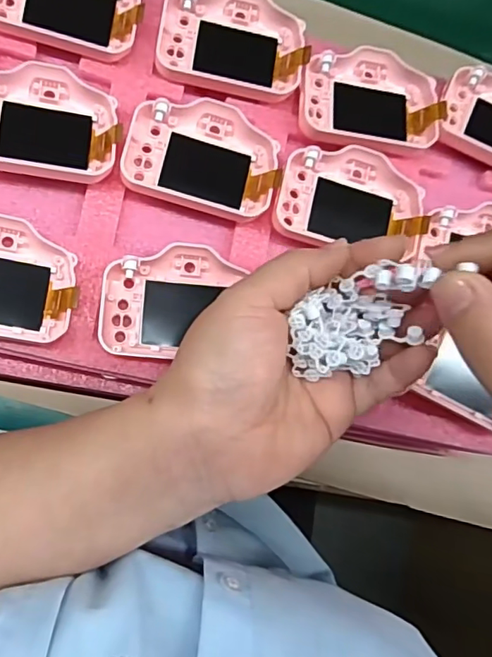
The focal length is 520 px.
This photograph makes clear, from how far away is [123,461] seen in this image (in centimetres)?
20.0

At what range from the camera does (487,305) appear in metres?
0.195

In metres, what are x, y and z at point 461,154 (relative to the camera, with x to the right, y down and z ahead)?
(0.128, -0.107, 0.354)

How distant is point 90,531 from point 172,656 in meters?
0.064

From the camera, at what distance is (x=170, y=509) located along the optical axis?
0.685ft

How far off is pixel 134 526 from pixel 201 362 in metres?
0.073

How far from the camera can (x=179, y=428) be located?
201 mm

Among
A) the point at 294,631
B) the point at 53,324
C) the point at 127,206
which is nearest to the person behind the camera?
the point at 294,631

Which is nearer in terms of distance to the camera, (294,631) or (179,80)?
(294,631)

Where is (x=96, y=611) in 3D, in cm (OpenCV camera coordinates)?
(-5.8, 10.9, 19.2)

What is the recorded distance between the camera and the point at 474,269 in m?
0.206

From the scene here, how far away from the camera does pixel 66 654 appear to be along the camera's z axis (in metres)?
0.174

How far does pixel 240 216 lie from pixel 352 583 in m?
0.428

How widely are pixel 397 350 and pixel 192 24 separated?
22.2cm

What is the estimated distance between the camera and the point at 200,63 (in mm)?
310

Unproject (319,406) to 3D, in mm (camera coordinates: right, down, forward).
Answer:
(30, 35, 243)

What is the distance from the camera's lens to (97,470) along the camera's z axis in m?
0.197

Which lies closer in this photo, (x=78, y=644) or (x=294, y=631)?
(x=78, y=644)

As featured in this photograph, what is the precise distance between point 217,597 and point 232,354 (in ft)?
0.357

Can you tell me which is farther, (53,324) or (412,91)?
(412,91)

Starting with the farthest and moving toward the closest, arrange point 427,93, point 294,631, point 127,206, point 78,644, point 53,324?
point 427,93 > point 127,206 > point 53,324 > point 294,631 > point 78,644

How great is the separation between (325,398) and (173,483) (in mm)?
80

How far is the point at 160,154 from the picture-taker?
293 mm
